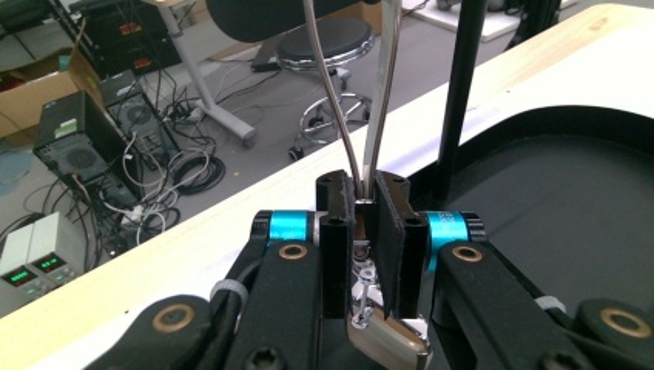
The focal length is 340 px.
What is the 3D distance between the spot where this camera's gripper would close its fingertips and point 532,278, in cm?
15.8

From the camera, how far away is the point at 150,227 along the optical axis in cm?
127.4

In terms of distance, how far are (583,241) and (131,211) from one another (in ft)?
4.78

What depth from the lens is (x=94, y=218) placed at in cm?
132.2

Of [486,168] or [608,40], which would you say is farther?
[608,40]

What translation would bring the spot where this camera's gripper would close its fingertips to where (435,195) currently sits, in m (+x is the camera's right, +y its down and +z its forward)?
(0.074, 0.000, 0.145)

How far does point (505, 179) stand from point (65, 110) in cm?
154.2

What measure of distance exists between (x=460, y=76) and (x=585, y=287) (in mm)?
145

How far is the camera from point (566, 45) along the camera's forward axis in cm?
43.3

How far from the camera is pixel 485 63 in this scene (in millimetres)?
437

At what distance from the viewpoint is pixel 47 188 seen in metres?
1.64

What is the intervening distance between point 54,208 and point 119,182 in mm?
503

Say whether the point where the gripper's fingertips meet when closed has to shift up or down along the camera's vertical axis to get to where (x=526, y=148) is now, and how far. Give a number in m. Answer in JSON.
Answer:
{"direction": "up", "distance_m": 0.039}

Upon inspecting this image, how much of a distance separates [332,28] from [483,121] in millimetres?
920

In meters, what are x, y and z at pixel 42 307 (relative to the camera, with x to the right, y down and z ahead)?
(-0.242, 0.104, 0.282)

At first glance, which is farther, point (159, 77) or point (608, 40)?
point (159, 77)

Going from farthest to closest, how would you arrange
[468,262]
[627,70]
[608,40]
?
1. [608,40]
2. [627,70]
3. [468,262]

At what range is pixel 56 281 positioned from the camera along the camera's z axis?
112.4 cm

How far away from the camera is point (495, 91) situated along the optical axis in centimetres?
38.2

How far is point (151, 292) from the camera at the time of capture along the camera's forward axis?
271 millimetres

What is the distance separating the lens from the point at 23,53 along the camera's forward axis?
214.9cm

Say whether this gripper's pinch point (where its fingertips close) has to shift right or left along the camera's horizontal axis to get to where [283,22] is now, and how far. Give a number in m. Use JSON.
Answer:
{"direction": "left", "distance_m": 0.024}

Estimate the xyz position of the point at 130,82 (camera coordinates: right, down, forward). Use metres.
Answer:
(-0.828, -0.432, 1.399)

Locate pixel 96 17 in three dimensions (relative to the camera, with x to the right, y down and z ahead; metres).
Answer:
(-1.450, -1.053, 2.085)

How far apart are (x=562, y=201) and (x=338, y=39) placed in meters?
0.92

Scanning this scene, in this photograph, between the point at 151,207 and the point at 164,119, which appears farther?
the point at 164,119

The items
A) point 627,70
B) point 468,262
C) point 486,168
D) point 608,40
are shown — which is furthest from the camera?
point 608,40
